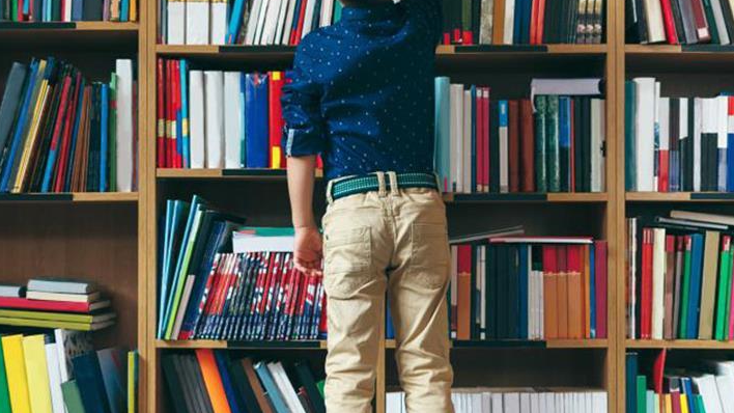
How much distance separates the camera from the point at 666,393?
112 inches

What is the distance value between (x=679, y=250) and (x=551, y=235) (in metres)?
0.45

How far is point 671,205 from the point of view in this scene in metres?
3.14

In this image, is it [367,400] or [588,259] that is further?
[588,259]

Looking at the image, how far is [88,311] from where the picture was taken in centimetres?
295

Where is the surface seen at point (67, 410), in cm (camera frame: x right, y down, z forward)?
(-76, 52, 277)

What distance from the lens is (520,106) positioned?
2.83 meters

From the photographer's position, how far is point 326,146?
2.46 meters

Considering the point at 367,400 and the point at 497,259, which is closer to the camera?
the point at 367,400

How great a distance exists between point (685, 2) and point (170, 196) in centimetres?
149

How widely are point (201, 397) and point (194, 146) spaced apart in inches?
26.0

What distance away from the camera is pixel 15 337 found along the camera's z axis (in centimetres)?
284

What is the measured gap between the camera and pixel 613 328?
2820 millimetres

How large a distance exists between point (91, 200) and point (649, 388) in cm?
154

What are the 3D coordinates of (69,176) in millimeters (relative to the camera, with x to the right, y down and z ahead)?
(-786, -78, 2856)

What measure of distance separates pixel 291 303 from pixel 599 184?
857mm

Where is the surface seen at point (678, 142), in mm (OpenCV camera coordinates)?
(816, -168, 2847)

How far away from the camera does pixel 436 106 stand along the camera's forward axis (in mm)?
2790

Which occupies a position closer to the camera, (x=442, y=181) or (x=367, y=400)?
(x=367, y=400)

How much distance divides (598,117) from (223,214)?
103cm

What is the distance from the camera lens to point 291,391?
2.84 m
